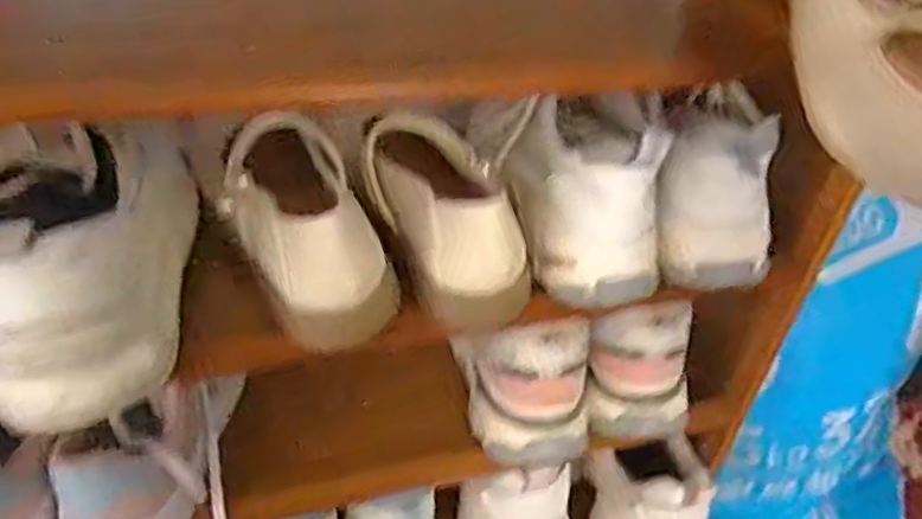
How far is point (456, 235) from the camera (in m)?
0.435
